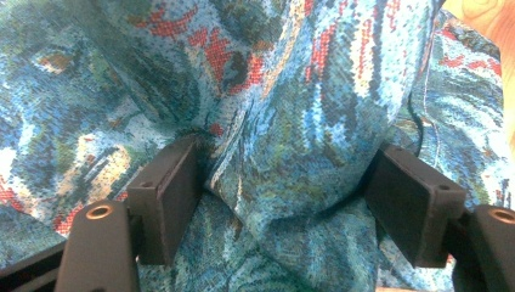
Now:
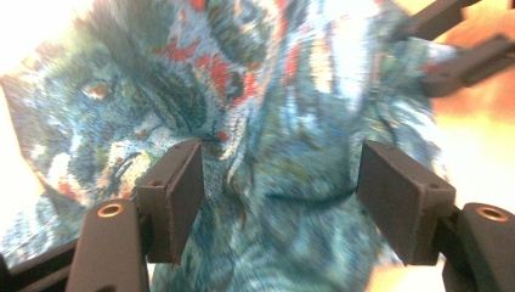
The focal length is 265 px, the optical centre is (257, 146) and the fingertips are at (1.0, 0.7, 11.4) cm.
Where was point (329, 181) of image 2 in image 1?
[341, 193]
